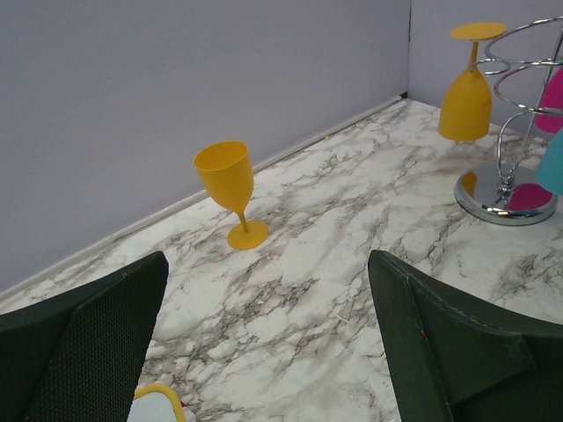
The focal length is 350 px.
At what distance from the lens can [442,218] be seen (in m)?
0.562

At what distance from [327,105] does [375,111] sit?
0.480 ft

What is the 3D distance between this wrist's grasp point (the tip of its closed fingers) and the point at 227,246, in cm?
46.1

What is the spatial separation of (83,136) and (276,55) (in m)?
0.399

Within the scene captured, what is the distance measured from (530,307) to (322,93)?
1.966 feet

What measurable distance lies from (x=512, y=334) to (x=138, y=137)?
672 millimetres

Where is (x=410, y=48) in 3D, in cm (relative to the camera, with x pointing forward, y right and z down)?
(89.6, 32.9, -43.7)

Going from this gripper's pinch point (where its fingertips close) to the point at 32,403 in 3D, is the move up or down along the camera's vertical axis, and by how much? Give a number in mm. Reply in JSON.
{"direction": "down", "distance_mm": 19}

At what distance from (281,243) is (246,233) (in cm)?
7.0

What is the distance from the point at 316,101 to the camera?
0.813 metres

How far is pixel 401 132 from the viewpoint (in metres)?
0.791

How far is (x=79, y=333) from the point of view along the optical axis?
8.4 centimetres

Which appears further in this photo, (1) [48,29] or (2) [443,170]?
(2) [443,170]

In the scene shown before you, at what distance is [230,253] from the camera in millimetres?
587

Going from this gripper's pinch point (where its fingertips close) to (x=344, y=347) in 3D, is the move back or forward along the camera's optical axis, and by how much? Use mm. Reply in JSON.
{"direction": "forward", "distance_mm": 276}

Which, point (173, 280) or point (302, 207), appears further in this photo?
point (302, 207)

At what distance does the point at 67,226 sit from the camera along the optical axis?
637mm

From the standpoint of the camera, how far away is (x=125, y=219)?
0.694 meters

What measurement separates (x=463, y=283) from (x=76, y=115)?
0.645 m

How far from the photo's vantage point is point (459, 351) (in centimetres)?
7.6

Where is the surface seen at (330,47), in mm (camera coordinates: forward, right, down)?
(765, 102, -374)

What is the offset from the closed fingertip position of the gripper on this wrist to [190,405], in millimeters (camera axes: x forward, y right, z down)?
(253, -104, 205)

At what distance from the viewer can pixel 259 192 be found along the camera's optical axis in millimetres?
708

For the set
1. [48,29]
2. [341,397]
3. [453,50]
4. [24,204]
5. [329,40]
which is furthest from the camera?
[453,50]

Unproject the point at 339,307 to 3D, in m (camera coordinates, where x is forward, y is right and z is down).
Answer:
(0.469, 0.074, 0.125)

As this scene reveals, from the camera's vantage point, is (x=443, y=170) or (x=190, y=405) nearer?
(x=190, y=405)

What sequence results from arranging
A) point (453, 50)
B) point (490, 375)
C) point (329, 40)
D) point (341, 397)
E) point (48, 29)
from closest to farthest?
point (490, 375), point (341, 397), point (48, 29), point (329, 40), point (453, 50)
